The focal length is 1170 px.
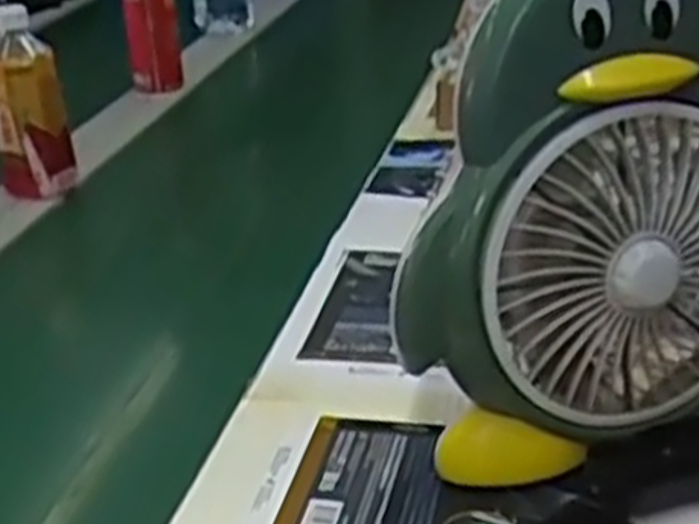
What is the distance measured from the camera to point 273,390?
2.604 ft

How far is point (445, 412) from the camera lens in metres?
0.750

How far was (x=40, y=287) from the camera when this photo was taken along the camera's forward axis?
1292 millimetres

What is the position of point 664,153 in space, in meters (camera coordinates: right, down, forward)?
(0.188, -0.064, 0.712)

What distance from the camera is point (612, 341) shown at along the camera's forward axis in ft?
2.407

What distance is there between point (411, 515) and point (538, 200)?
191mm

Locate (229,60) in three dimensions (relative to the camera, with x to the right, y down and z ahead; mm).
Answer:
(-190, -316, 1887)

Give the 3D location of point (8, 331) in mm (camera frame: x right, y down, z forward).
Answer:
(-358, 73, 1227)

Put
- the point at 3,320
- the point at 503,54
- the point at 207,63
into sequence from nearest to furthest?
1. the point at 503,54
2. the point at 3,320
3. the point at 207,63

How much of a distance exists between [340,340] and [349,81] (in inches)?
61.65

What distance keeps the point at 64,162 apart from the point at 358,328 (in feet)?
1.531

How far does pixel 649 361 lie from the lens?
78.5cm

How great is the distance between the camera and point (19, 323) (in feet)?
4.152

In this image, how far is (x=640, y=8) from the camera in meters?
0.643

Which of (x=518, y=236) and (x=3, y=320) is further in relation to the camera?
(x=3, y=320)

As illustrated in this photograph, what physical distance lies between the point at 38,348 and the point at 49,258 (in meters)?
0.103

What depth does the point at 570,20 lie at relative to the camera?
635 mm

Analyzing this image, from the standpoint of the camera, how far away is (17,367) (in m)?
1.247

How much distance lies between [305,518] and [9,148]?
2.239ft

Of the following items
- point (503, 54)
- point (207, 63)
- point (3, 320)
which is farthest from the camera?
point (207, 63)

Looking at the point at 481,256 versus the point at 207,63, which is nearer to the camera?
the point at 481,256

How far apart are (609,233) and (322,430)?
231 mm
